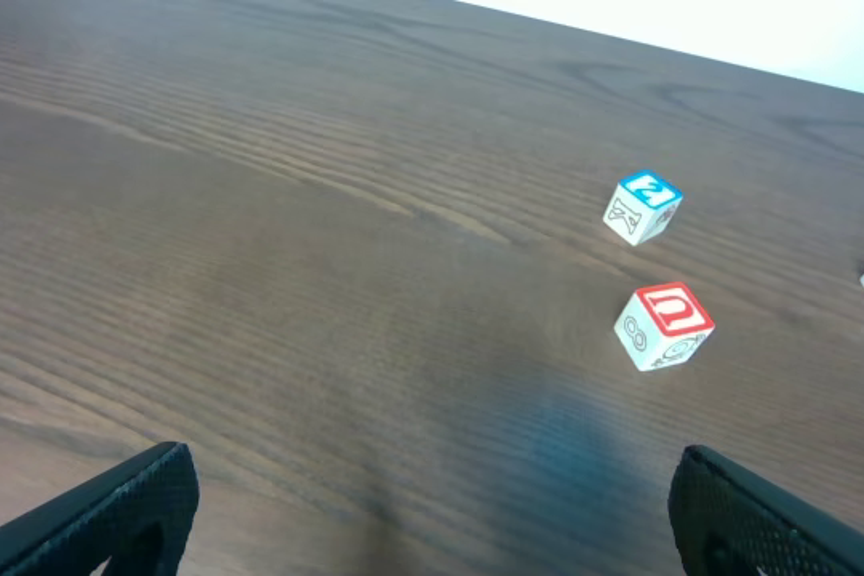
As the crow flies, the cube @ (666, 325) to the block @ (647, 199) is 9.5 centimeters.
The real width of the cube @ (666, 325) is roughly 4.2 centimeters.
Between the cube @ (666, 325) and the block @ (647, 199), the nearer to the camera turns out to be the cube.
